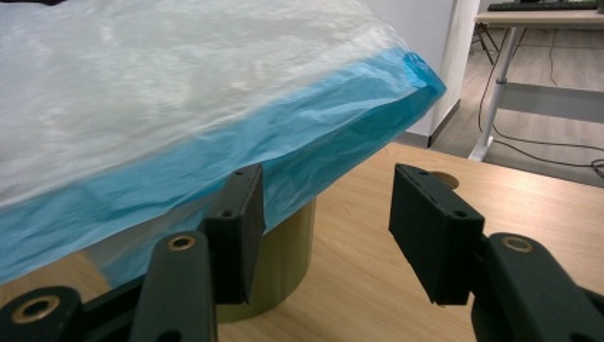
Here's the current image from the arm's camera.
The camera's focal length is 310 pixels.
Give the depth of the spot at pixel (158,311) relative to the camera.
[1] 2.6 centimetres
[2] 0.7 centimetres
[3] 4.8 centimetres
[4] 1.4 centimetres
[3]
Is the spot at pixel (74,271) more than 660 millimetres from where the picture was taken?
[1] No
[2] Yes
[1]
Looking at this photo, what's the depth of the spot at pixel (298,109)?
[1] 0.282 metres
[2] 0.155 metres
[2]
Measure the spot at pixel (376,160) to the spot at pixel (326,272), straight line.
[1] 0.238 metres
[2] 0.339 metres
[1]
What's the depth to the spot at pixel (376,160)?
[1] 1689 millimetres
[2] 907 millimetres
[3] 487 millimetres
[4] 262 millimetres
[3]
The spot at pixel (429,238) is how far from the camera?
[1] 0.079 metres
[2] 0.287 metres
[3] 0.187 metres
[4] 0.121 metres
[1]
